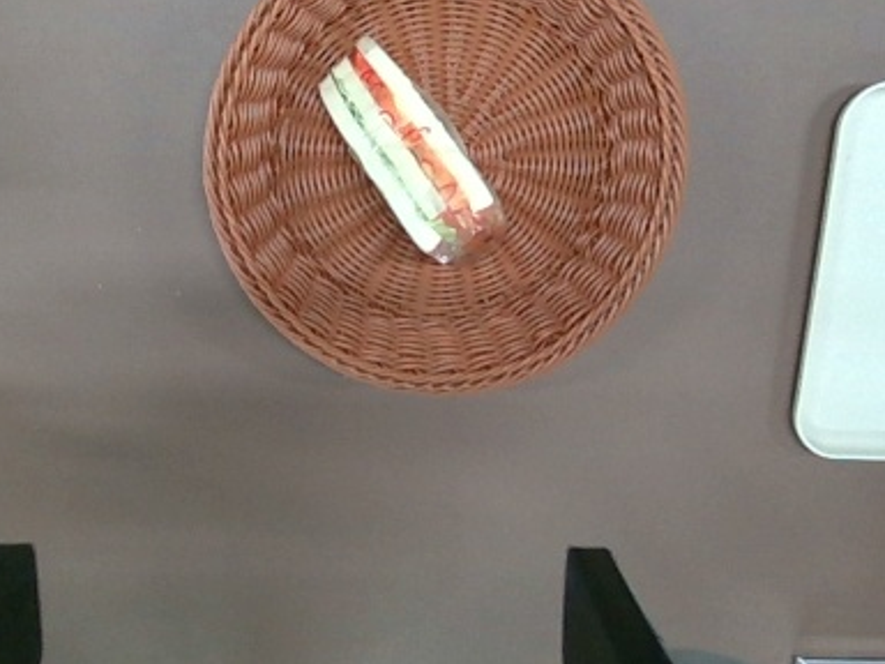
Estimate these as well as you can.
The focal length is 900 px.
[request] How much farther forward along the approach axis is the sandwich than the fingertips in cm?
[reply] approximately 35.3 cm
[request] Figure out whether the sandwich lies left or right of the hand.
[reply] right
